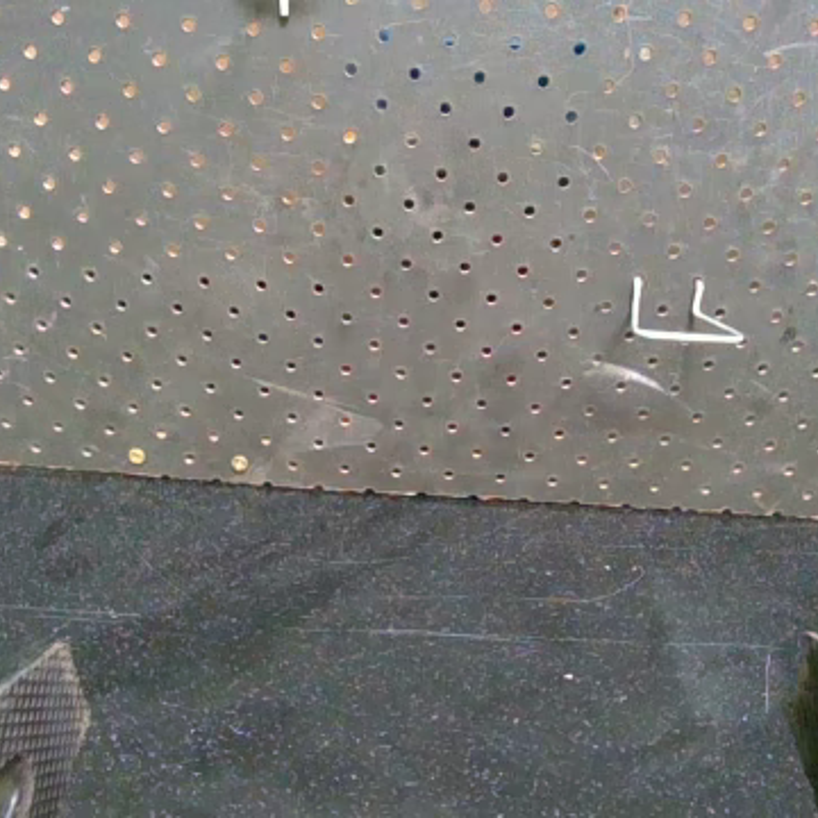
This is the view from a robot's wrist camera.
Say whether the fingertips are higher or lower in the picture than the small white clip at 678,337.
lower
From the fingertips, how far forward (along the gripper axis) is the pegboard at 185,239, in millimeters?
248 millimeters
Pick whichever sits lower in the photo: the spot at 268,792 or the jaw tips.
the spot at 268,792
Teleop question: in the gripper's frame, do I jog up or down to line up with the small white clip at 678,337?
down
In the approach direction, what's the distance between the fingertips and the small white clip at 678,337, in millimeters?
244 millimeters
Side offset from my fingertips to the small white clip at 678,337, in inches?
right: 3.9 inches
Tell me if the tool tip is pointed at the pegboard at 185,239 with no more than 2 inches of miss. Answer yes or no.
no
